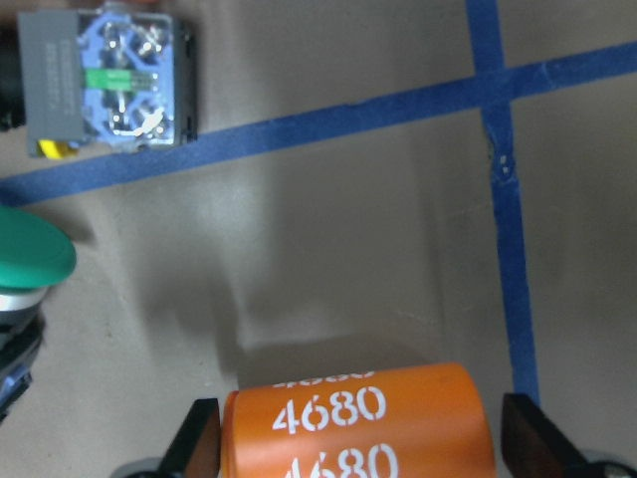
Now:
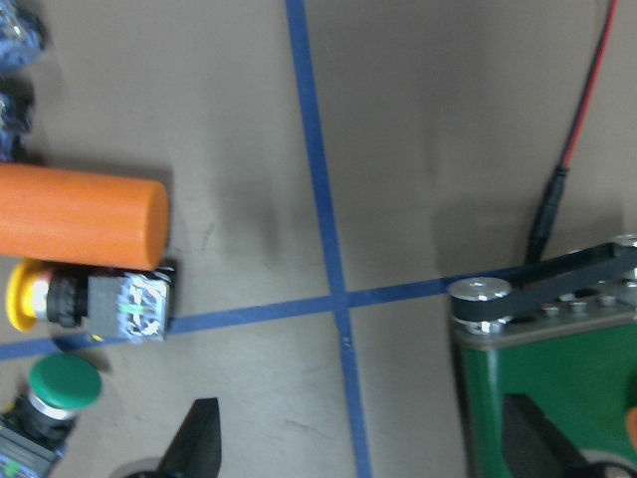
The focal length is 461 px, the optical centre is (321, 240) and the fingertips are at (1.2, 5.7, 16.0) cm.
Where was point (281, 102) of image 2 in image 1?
out of view
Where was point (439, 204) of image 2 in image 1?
out of view
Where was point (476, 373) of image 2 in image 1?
out of view
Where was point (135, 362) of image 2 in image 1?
[135, 223]
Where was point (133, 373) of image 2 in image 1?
[134, 244]
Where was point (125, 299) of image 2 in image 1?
[97, 58]
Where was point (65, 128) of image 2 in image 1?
out of view
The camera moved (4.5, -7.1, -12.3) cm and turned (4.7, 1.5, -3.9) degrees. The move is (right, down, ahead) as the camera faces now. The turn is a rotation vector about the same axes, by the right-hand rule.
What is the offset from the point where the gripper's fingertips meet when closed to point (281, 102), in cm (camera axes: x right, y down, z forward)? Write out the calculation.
Same point in image 1: out of view, so can't triangulate
Depth ≈ 25.7 cm
Right of the camera = (x - centre x) · depth / focal length = (281 - 321) · 25.7 / 461 = -2.2 cm
Down from the camera = (y - centre y) · depth / focal length = (102 - 240) · 25.7 / 461 = -7.7 cm
From the fingertips = (right, down, depth) - fingertips = (-2.2, -7.7, 25.7) - (1.2, 5.7, 16.0) = (-3.4, -13.4, 9.7) cm
Would closing now pinch that exact spot? no
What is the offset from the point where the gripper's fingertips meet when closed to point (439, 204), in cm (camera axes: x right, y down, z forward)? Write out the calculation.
Same point in image 1: out of view, so can't triangulate
Depth ≈ 27.5 cm
Right of the camera = (x - centre x) · depth / focal length = (439 - 321) · 27.5 / 461 = 7.0 cm
Down from the camera = (y - centre y) · depth / focal length = (204 - 240) · 27.5 / 461 = -2.1 cm
From the fingertips = (right, down, depth) - fingertips = (7.0, -2.1, 27.5) - (1.2, 5.7, 16.0) = (5.8, -7.8, 11.5) cm
Would closing now pinch that exact spot? no
